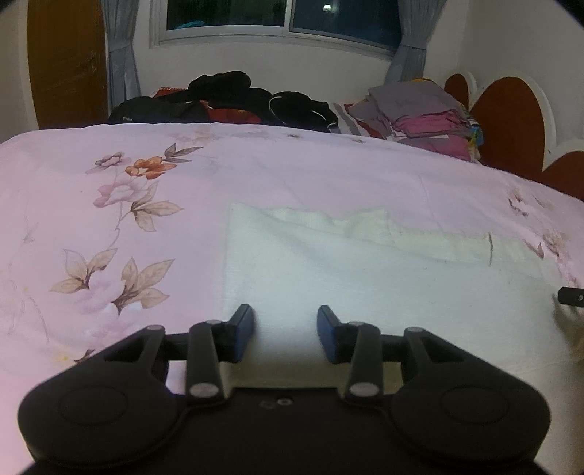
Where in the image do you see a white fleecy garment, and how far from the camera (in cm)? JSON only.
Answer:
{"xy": [365, 270], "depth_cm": 19.9}

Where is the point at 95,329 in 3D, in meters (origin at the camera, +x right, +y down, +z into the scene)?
(-0.128, 0.055, 0.144)

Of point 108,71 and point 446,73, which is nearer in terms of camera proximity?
point 108,71

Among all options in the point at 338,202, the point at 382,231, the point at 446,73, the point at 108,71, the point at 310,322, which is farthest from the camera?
the point at 446,73

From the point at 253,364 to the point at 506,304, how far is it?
0.749 feet

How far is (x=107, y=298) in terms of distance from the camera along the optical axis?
164 mm

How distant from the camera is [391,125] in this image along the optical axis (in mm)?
1204

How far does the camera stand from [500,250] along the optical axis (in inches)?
9.57

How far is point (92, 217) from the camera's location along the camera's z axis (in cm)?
21.2

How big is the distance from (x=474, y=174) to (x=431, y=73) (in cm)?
168.2

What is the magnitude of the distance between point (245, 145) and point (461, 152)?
1235 mm

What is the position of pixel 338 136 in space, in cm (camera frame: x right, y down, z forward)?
(8.7, -18.2, 41.3)

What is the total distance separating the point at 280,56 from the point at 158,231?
1.745 m

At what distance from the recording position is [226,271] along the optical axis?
188mm

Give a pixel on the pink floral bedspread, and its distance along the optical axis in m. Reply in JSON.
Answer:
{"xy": [128, 219], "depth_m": 0.216}

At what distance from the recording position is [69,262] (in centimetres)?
17.5

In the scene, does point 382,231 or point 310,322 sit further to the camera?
point 382,231

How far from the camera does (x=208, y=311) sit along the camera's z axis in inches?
6.60

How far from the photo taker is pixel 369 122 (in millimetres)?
1331
